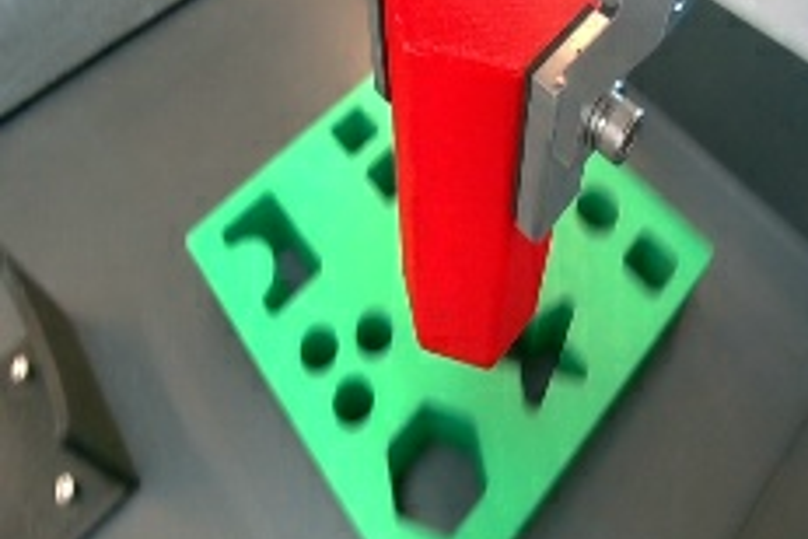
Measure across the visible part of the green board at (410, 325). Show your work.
Actual size ≈ 23.7 cm
Opposite edges: (230, 197), (578, 444)
Size in the image = √((578 - 230)² + (444 - 197)²) = 427 px
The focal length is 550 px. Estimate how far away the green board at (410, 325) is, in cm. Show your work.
Depth = focal length · actual size / size in the image = 550 · 23.7 / 427 = 30.5 cm
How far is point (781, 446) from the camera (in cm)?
32.5
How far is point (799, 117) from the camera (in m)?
0.353
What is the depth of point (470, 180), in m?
0.128
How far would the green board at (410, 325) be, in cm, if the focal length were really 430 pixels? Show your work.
Depth = focal length · actual size / size in the image = 430 · 23.7 / 427 = 23.9 cm
